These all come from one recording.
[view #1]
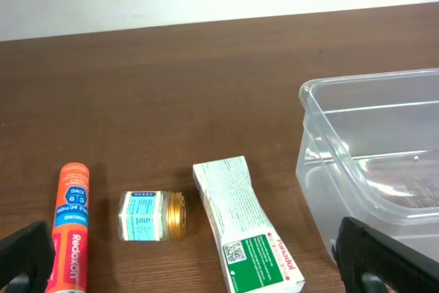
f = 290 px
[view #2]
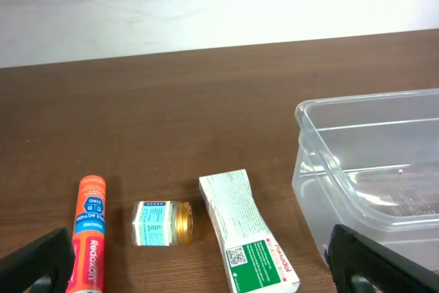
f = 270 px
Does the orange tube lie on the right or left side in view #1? left
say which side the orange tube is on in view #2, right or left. left
